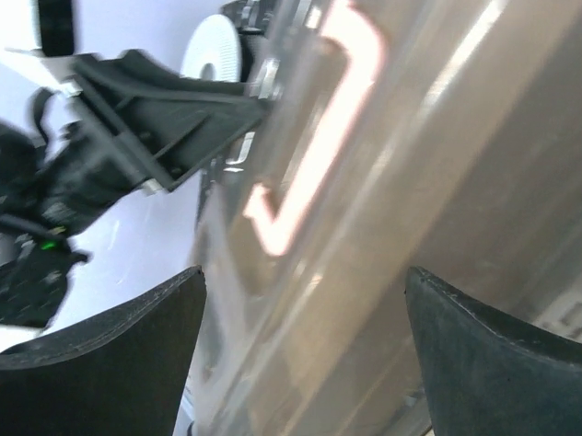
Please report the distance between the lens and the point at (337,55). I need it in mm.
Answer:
192 mm.
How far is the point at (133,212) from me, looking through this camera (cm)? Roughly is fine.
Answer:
75 cm.
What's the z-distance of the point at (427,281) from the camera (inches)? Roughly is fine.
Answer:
5 in.
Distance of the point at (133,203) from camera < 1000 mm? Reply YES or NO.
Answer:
YES.
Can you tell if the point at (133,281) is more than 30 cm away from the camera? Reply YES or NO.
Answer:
YES.
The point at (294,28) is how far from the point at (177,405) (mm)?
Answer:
203 mm.
